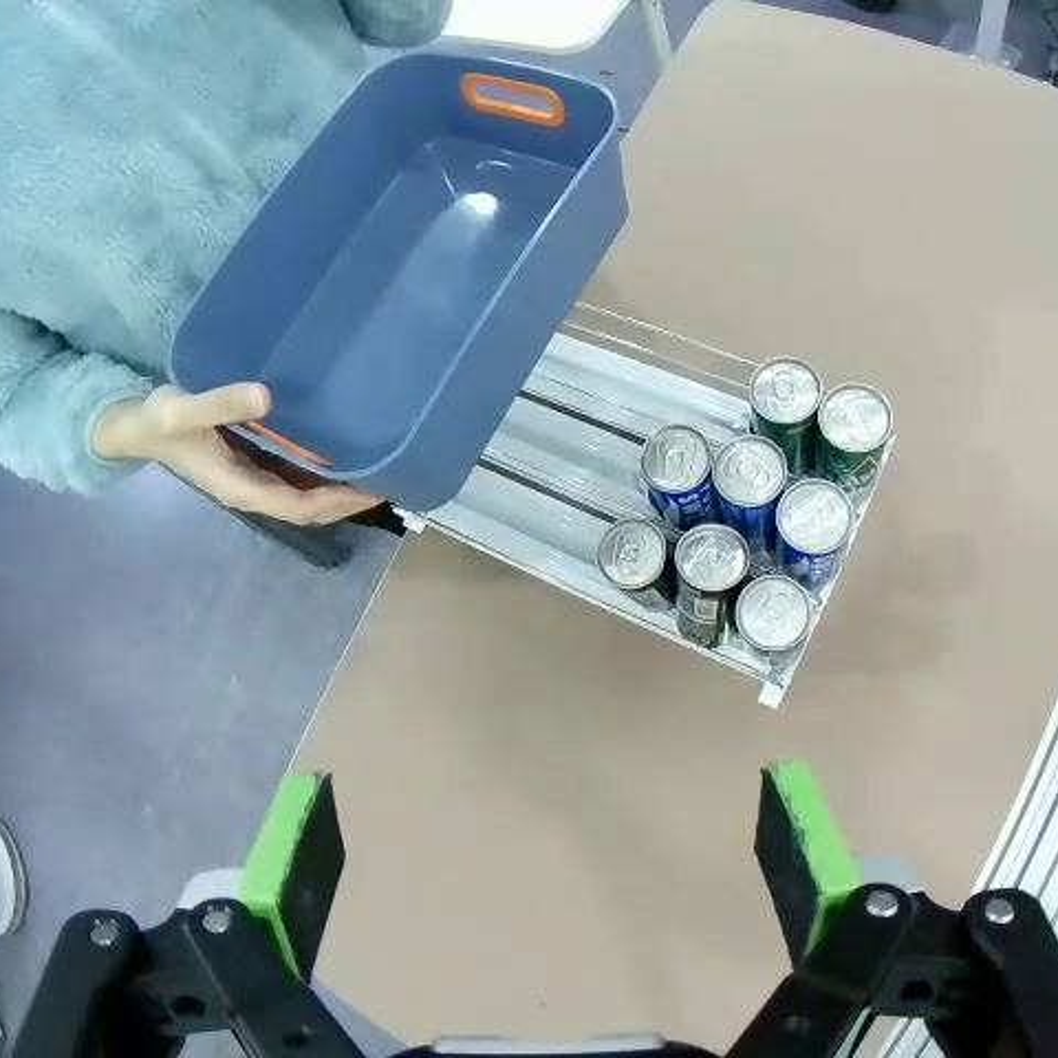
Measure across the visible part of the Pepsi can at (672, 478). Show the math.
Actual size ≈ 4.8 cm
Endpoints: (643, 482), (711, 474)
Size in pixels = √((711 − 643)² + (482 − 474)²) = 68 px
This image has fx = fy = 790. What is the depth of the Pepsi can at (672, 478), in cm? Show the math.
Depth = focal length × actual size ÷ size in pixels = 790 × 4.8 ÷ 68 = 55.8 cm
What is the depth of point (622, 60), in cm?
197.9
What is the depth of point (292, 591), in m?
1.816
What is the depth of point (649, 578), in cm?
54.8
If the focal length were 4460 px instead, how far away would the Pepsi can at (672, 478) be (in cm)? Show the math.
Depth = focal length × actual size ÷ size in pixels = 4460 × 4.8 ÷ 68 = 314.8 cm
